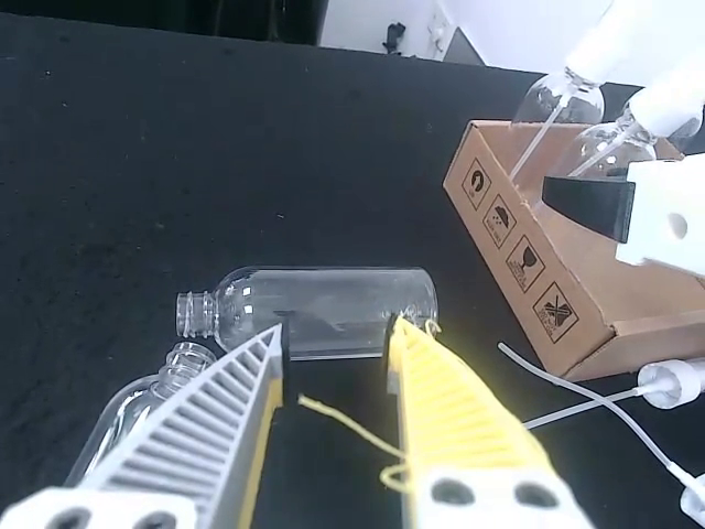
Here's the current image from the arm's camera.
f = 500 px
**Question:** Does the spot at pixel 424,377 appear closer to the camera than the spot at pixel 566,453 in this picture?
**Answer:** Yes

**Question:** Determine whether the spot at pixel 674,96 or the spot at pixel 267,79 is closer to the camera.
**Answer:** The spot at pixel 674,96

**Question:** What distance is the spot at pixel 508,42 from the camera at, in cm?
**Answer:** Roughly 128.0 cm

